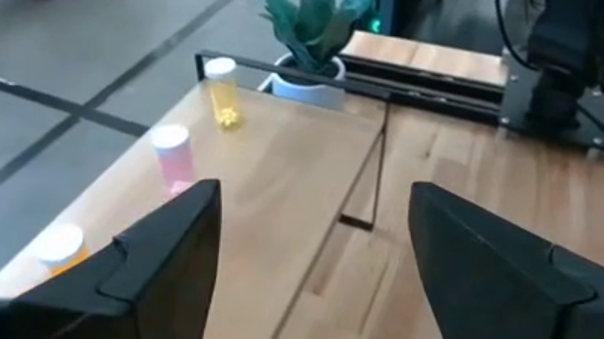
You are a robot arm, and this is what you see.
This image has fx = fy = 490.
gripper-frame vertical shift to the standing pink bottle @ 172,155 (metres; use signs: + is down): 0.092
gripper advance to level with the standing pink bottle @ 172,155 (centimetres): 23.2
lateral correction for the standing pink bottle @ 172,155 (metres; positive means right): -0.089
